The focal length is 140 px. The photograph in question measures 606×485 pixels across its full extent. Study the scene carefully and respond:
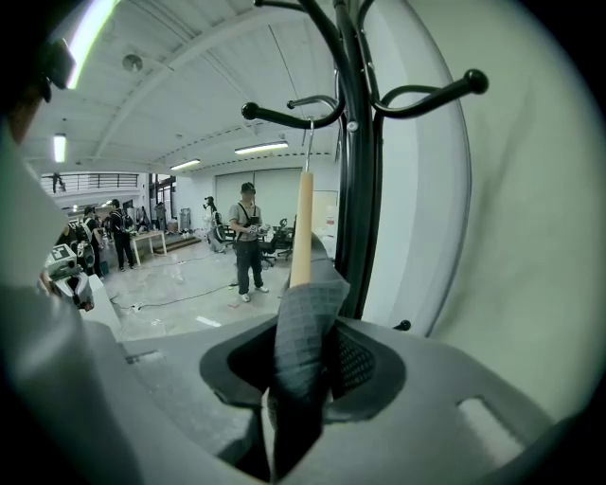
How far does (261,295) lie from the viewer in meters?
2.028

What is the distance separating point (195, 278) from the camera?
229.0 cm

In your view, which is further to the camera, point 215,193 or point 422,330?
point 215,193

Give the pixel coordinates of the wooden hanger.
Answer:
[301,227]

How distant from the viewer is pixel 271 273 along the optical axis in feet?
9.081

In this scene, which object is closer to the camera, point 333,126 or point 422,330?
point 422,330

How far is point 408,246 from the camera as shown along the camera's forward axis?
1.230 ft

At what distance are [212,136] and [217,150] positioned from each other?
667 mm

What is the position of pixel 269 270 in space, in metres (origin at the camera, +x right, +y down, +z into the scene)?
(-0.704, 0.598, 2.868)

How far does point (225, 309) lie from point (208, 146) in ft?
11.111

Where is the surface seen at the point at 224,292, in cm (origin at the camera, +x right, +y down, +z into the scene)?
(-122.7, 79.3, 199.9)

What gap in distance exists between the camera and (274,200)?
13.738 ft

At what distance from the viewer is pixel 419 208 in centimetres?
32.9

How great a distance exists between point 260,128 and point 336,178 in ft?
7.591

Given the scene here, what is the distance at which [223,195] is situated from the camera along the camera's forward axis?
14.466 feet

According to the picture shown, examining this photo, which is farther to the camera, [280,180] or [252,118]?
[280,180]

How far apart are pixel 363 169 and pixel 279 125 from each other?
3.006 metres

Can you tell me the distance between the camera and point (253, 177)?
13.630 feet
